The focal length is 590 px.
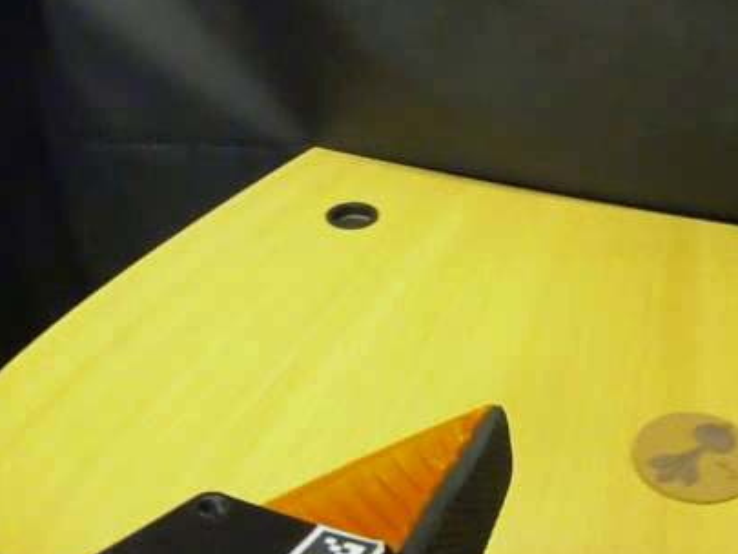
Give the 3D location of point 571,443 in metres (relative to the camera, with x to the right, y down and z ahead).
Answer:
(0.114, 0.121, 0.340)

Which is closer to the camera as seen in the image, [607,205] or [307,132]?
[607,205]

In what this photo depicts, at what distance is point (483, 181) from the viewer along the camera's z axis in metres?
0.65

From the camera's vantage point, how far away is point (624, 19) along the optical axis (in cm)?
46.7

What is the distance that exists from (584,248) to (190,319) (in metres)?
0.37

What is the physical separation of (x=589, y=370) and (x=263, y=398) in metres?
0.23

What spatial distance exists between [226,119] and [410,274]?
35.0 centimetres

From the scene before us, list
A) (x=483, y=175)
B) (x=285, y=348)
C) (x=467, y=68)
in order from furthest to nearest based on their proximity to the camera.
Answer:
(x=483, y=175) → (x=467, y=68) → (x=285, y=348)

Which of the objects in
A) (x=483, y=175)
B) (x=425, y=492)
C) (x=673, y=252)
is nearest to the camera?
(x=425, y=492)

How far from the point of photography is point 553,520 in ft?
0.98

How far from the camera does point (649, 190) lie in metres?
0.56

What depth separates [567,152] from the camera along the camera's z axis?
0.58 metres

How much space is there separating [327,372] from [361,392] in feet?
0.11

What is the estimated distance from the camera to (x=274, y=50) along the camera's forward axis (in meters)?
0.65

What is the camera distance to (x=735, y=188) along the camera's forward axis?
519mm

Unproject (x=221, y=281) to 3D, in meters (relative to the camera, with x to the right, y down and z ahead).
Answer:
(-0.132, 0.010, 0.507)

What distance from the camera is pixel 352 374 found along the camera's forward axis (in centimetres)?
40.7

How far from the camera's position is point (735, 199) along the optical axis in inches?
20.72

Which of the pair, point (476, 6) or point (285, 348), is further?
point (476, 6)

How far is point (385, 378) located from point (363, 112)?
38.3cm

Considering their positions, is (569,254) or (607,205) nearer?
(569,254)

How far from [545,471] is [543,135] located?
16.01 inches

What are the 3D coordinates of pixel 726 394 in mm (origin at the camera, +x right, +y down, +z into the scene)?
(232, 103, 343)
